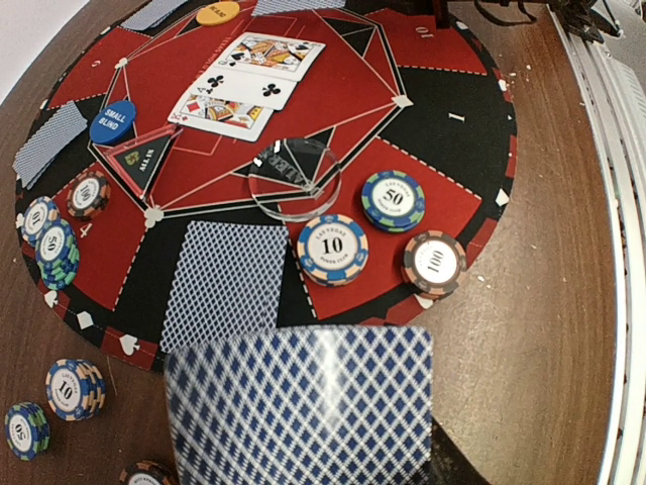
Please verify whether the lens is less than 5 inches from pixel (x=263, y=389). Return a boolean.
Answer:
True
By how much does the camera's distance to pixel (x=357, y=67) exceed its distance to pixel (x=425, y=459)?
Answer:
7.8 inches.
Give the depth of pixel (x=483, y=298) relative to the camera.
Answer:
7.8 inches.
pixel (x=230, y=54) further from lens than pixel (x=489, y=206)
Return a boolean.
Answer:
True
